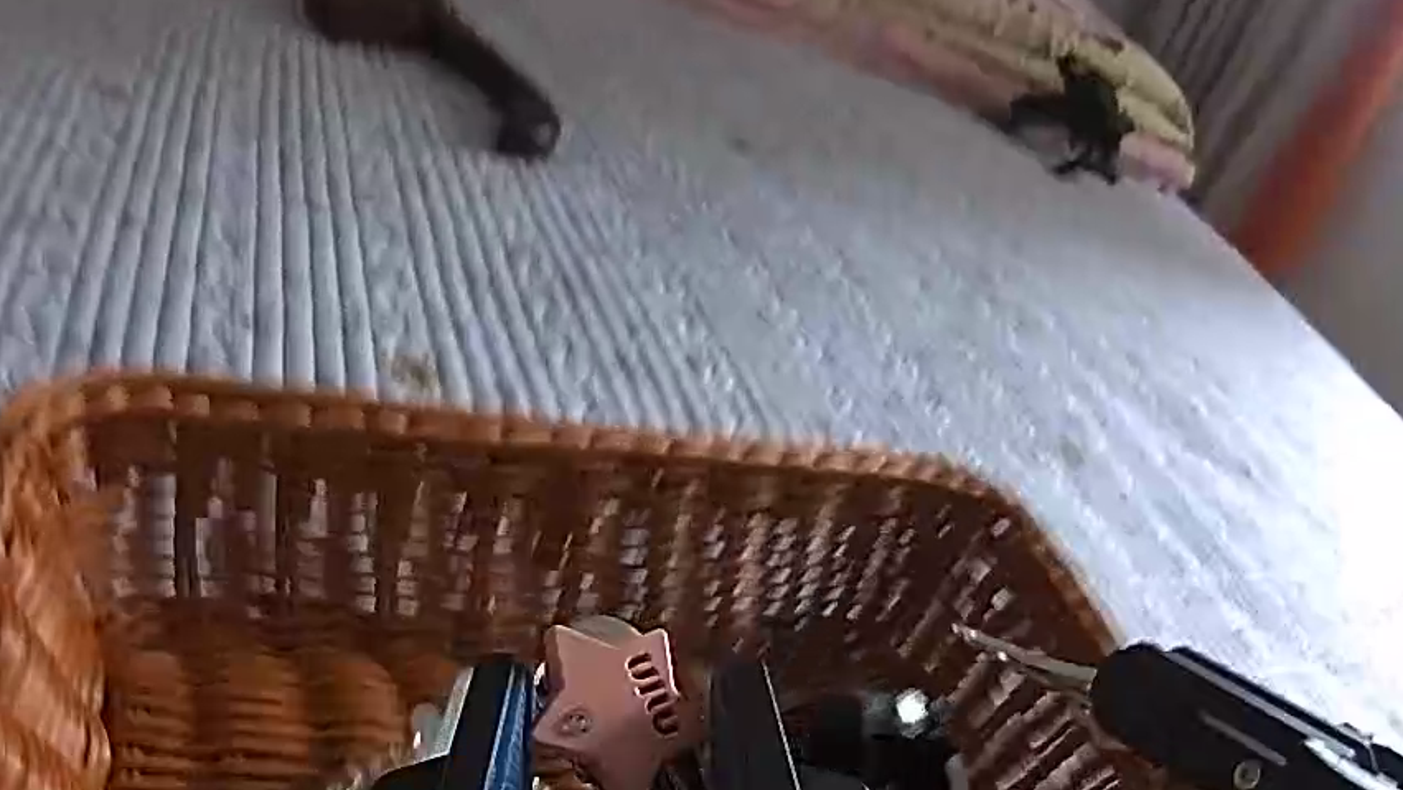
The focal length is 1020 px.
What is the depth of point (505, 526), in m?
0.245
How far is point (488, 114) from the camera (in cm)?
55.3
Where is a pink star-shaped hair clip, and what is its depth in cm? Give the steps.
Position in the image: (615, 711)
Endpoints: (546, 644), (679, 752)
Size in pixels = √((679 - 546)² + (752 - 644)²) = 171 px
Actual size ≈ 2.1 cm
Depth = focal length × actual size / size in pixels = 1020 × 2.1 / 171 = 12.5 cm
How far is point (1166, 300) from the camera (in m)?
0.865
